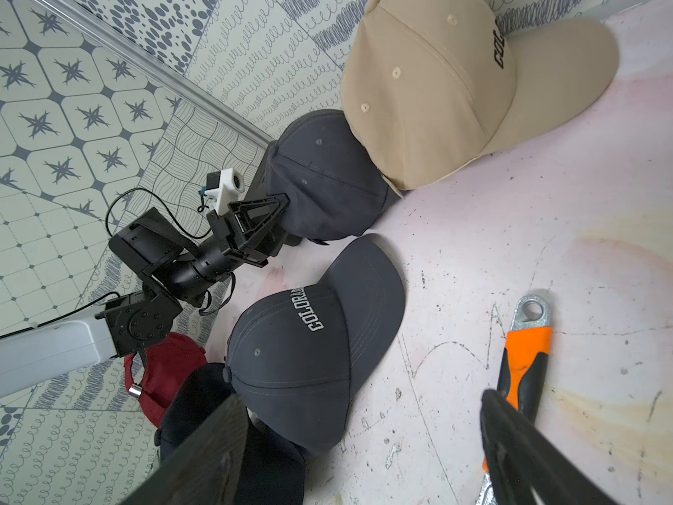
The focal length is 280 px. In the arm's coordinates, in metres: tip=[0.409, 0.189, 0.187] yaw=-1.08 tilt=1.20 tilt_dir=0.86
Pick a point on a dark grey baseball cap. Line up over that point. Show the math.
Dark grey baseball cap: at (325, 184)
Spot straight below the gripper: (523, 433)
Gap right in the picture ≈ -0.123 m
Gap up in the picture ≈ 0.238 m
Picture right, in the arm's axes = (cos(yaw), sin(yaw)) = (cos(-1.08), sin(-1.08)) = (0.471, -0.882)
Picture up, in the arm's axes = (-sin(yaw), cos(yaw)) = (0.882, 0.471)
Move = gap right × picture right + gap up × picture up = -0.123 × (0.471, -0.882) + 0.238 × (0.882, 0.471) = (0.152, 0.221) m
Target = tip + move = (0.409, 0.189) + (0.152, 0.221) = (0.561, 0.410) m
Length of the move = √(0.152² + 0.221²) = 0.268 m
Lined up before moving (within 0.02 m)? 0.268 ≥ 0.02, so no
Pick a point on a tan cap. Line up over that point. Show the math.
Tan cap: at (439, 87)
Spot straight below the gripper: (523, 433)
Gap right in the picture ≈ 0.035 m (as if seen from straight overhead; perspective puts the point's pixel left of the landing spot)
Gap up in the picture ≈ 0.226 m
Picture right, in the arm's axes = (cos(yaw), sin(yaw)) = (cos(-1.08), sin(-1.08)) = (0.471, -0.882)
Picture up, in the arm's axes = (-sin(yaw), cos(yaw)) = (0.882, 0.471)
Move = gap right × picture right + gap up × picture up = 0.035 × (0.471, -0.882) + 0.226 × (0.882, 0.471) = (0.216, 0.076) m
Target = tip + move = (0.409, 0.189) + (0.216, 0.076) = (0.625, 0.265) m
Length of the move = √(0.216² + 0.076²) = 0.229 m
Lined up before moving (within 0.02 m)? 0.229 ≥ 0.02, so no
